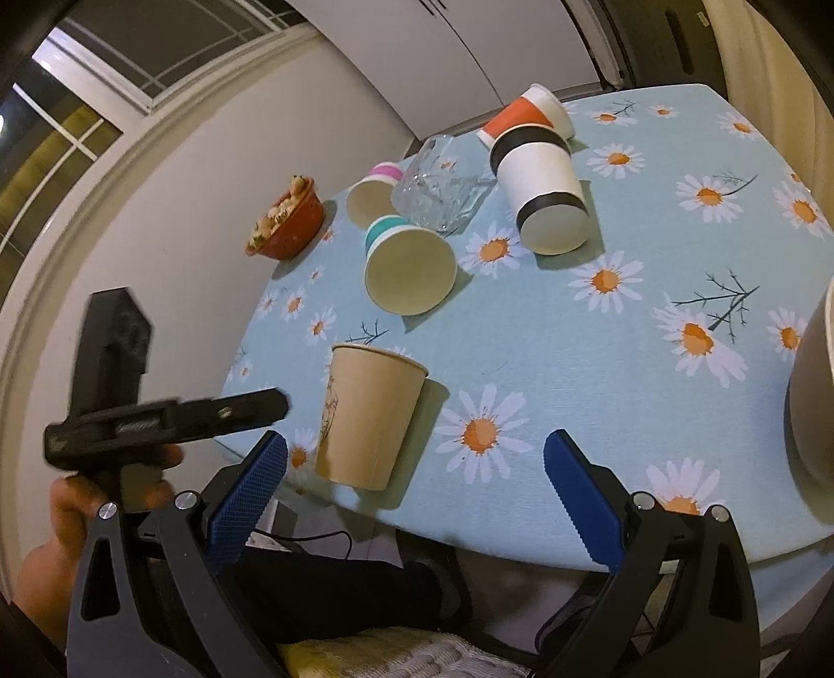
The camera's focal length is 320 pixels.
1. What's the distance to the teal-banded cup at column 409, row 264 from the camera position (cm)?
24.3 centimeters.
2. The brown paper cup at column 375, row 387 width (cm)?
5.5 centimeters.
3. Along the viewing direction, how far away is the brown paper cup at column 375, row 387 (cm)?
19.1 centimeters.
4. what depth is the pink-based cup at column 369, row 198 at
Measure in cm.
34.4 centimeters.
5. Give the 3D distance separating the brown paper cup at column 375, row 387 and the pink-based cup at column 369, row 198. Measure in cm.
25.0 centimeters.
